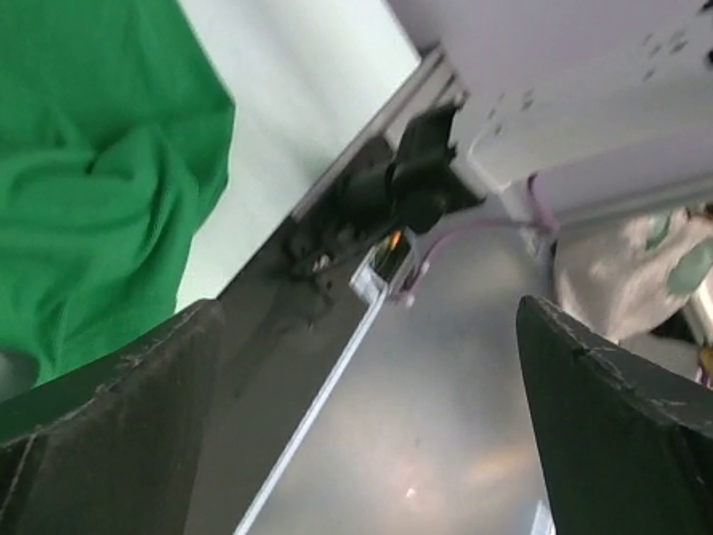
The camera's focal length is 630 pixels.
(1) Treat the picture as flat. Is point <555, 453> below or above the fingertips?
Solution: Below.
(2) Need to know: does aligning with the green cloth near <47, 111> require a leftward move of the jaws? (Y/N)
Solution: Y.
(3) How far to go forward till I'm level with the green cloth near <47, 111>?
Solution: Approx. 23 cm.
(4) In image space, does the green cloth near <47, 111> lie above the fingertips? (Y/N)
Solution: Y.
